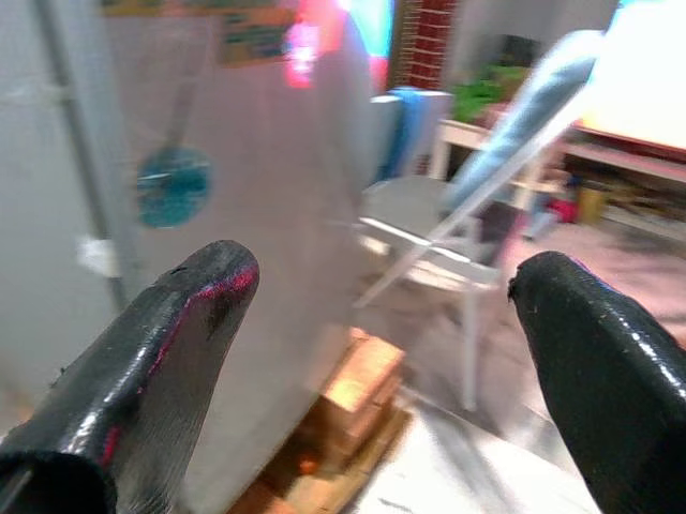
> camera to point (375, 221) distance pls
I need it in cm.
Roughly 102.1 centimeters
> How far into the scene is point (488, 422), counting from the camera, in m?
Roughly 1.069 meters
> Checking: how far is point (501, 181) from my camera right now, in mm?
Roughly 815 millimeters
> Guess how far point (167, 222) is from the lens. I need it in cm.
Roughly 38.6 centimeters
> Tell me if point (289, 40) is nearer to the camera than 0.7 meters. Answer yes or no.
Yes
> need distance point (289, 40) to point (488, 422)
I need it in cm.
Roughly 98.2 centimeters
